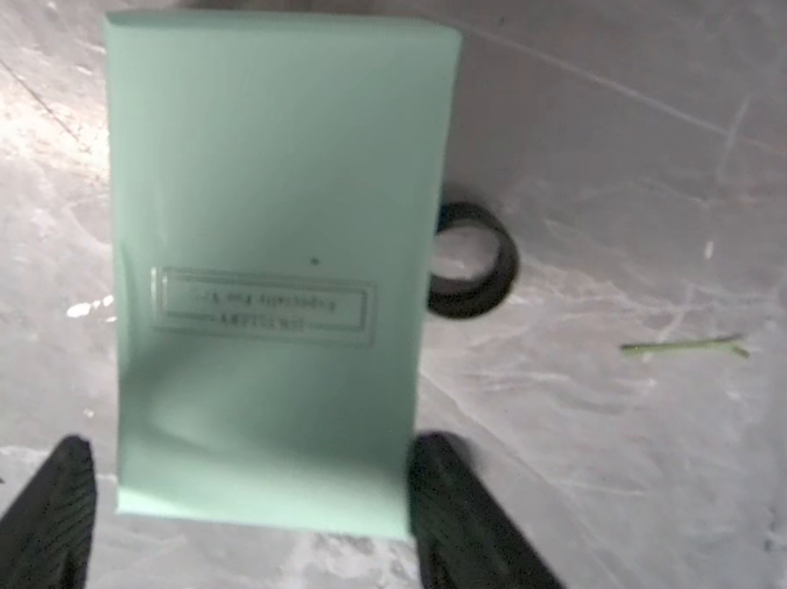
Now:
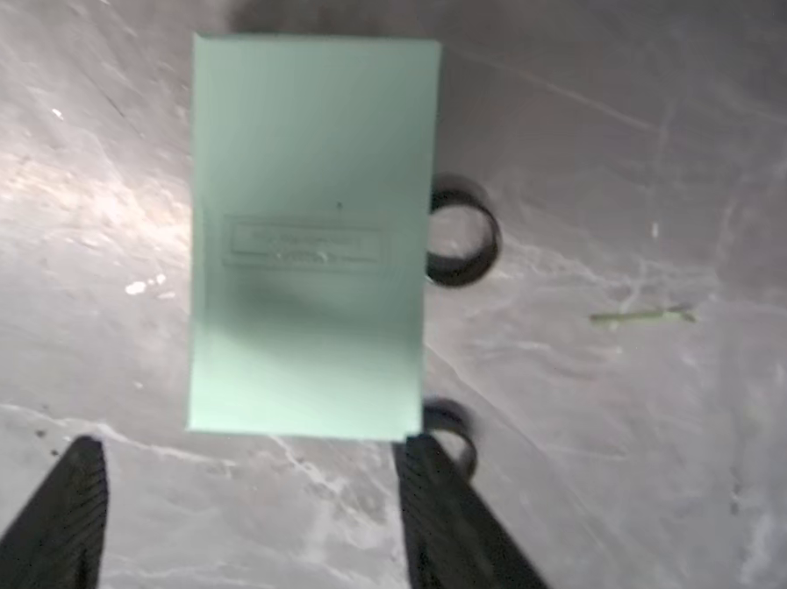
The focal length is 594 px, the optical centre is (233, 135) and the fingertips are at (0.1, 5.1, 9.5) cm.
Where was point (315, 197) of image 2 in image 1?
[277, 246]
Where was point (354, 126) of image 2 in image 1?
[333, 153]
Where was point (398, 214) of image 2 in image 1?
[388, 267]
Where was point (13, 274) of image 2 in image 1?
out of view
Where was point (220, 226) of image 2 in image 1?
[149, 280]
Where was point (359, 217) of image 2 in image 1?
[335, 274]
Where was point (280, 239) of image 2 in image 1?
[229, 299]
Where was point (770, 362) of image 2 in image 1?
out of view
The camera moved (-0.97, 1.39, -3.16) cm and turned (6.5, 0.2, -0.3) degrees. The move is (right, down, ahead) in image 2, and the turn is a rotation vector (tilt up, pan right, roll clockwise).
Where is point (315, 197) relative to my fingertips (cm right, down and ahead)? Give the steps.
Match in image 1: (277, 246)
Lens distortion: small
With the camera's turn undone = (277, 246) rotated by (-6.5, -0.2, 0.3) degrees = (275, 318)
Parallax in y = 318 - 197 = 121 px
Pixels from centre = 318 - 135 = 183 px
Depth = (focal length * move down - pixels from centre * move ahead) / parallax = (594 * 1.39 - 183 * (-3.16)) / 121 = (825.66 - (-578.28)) / 121 = 1403.94 / 121 = 11.6 cm
Right of the camera = (x - centre x) * depth / focal length = (315 - 233) * 11.6 / 594 = 1.6 cm
Down from the camera = (y - centre y) * depth / focal length = (197 - 135) * 11.6 / 594 = 1.2 cm
From the fingertips = (right, down, depth) - fingertips = (1.6, 1.2, 11.6) - (0.1, 5.1, 9.5) = (1.5, -3.9, 2.1) cm
Between the fingers? no
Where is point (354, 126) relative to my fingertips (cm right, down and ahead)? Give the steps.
Match in image 1: (333, 153)
Lens distortion: small
With the camera's turn undone = (333, 153) rotated by (-6.5, -0.2, 0.3) degrees = (332, 221)
Parallax in y = 221 - 126 = 95 px
Pixels from centre = 221 - 135 = 86 px
Depth = (focal length * move down - pixels from centre * move ahead) / parallax = (594 * 1.39 - 86 * (-3.16)) / 95 = (825.66 - (-271.76)) / 95 = 1097.42 / 95 = 11.6 cm
Right of the camera = (x - centre x) * depth / focal length = (354 - 233) * 11.6 / 594 = 2.4 cm
Down from the camera = (y - centre y) * depth / focal length = (126 - 135) * 11.6 / 594 = -0.2 cm
From the fingertips = (right, down, depth) - fingertips = (2.4, -0.2, 11.6) - (0.1, 5.1, 9.5) = (2.3, -5.3, 2.1) cm
Between the fingers? no
